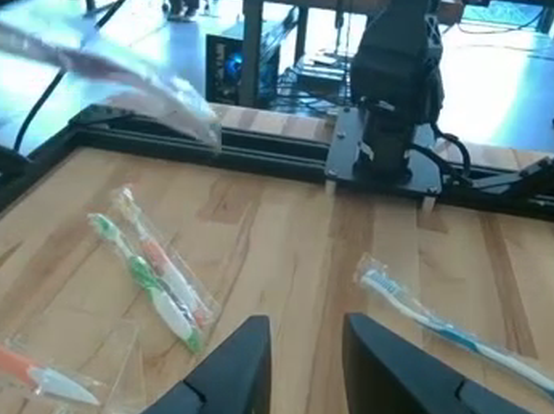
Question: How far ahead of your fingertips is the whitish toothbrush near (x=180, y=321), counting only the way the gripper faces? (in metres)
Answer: about 0.255 metres

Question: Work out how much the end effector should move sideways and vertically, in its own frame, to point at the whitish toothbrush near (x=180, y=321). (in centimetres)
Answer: left 7.4 centimetres and down 14.0 centimetres

